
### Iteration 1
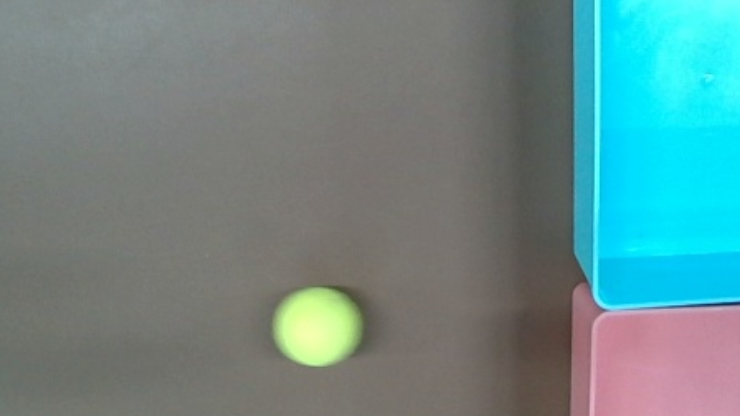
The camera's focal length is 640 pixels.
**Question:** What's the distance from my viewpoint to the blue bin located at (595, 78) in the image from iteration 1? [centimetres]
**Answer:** ~43.4 cm


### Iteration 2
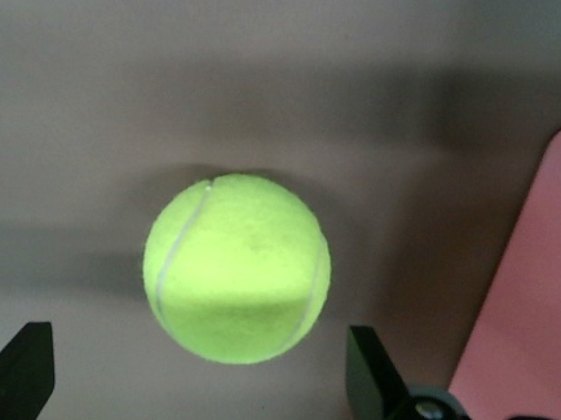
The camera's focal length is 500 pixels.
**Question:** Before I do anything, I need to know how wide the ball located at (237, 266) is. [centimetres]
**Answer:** ~6.3 cm

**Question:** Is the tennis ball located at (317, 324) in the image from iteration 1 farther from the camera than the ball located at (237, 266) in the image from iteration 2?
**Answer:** Yes

